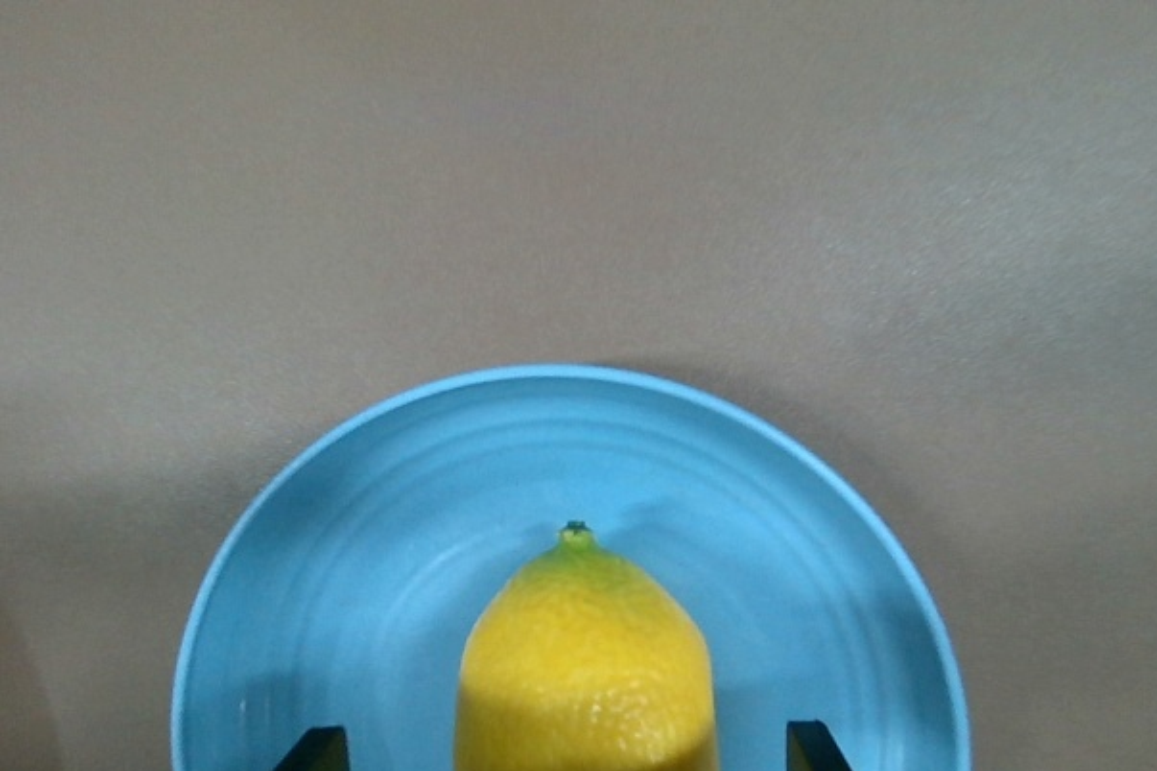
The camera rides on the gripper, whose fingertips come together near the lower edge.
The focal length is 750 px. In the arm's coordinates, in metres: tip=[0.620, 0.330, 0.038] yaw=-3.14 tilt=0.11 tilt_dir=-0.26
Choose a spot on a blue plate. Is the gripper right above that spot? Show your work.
Blue plate: pixel (346, 574)
Going straight down, the gripper lands at: (569, 733)
Offset right in the image ~ -0.064 m
Offset up in the image ~ 0.028 m
Image right, in the arm's axes = (cos(yaw), sin(yaw)) = (cos(-3.14), sin(-3.14)) = (-1.000, -0.002)
Image up, in the arm's axes = (-sin(yaw), cos(yaw)) = (0.002, -1.000)
Move = offset right * image right + offset up * image up = -0.064 * (-1.000, -0.002) + 0.028 * (0.002, -1.000) = (0.064, -0.028) m
Goal = tip + move = (0.620, 0.330) + (0.064, -0.028) = (0.684, 0.302) m
Distance to move = sqrt(0.064**2 + (-0.028)**2) = 0.070 m
Lined up (within 0.02 m)? 0.070 >= 0.02, so no
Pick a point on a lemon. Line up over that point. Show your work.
Lemon: pixel (586, 739)
Going straight down, the gripper lands at: (569, 733)
Offset right in the image ~ 0.006 m
Offset up in the image ~ 0.009 m
Image right, in the arm's axes = (cos(yaw), sin(yaw)) = (cos(-3.14), sin(-3.14)) = (-1.000, -0.002)
Image up, in the arm's axes = (-sin(yaw), cos(yaw)) = (0.002, -1.000)
Move = offset right * image right + offset up * image up = 0.006 * (-1.000, -0.002) + 0.009 * (0.002, -1.000) = (-0.006, -0.009) m
Goal = tip + move = (0.620, 0.330) + (-0.006, -0.009) = (0.614, 0.321) m
Distance to move = sqrt((-0.006)**2 + (-0.009)**2) = 0.011 m
Lined up to begin with (within 0.02 m)? 0.011 < 0.02, so yes
